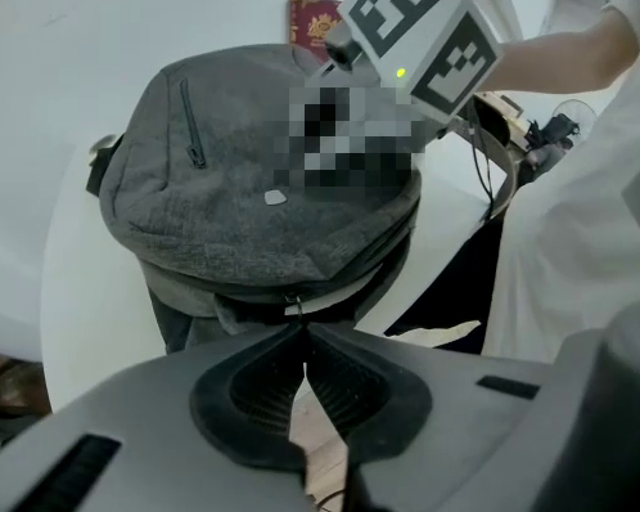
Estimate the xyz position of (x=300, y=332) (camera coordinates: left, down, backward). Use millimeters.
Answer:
(10, 41, -101)

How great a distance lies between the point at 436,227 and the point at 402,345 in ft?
0.617

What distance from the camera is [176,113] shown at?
158mm

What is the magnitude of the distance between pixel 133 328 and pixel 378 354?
0.188m

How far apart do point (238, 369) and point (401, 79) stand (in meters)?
0.139

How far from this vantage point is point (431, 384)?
0.053 metres

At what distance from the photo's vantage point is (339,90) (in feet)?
0.380

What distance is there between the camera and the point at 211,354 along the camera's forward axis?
0.069 m

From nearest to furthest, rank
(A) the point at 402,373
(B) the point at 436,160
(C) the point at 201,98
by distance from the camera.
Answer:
1. (A) the point at 402,373
2. (C) the point at 201,98
3. (B) the point at 436,160

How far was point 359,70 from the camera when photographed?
92mm

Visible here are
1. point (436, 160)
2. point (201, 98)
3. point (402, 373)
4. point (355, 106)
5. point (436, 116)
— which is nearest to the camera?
point (402, 373)

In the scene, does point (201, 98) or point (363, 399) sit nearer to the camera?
point (363, 399)

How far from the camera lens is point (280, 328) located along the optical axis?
9.9 centimetres

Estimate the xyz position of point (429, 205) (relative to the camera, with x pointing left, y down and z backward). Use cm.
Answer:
(-14.5, -6.3, -23.3)

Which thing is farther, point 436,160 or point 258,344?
point 436,160

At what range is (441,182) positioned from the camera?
0.848 ft

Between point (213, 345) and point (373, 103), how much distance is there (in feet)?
0.541

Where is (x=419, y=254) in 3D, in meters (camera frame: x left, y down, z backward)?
(-0.106, 0.000, -0.198)

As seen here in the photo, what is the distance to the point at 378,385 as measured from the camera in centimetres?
6.3

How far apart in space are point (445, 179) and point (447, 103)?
223 mm

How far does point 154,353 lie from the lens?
0.118 meters

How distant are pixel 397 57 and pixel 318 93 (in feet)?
0.302

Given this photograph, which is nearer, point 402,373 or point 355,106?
point 402,373
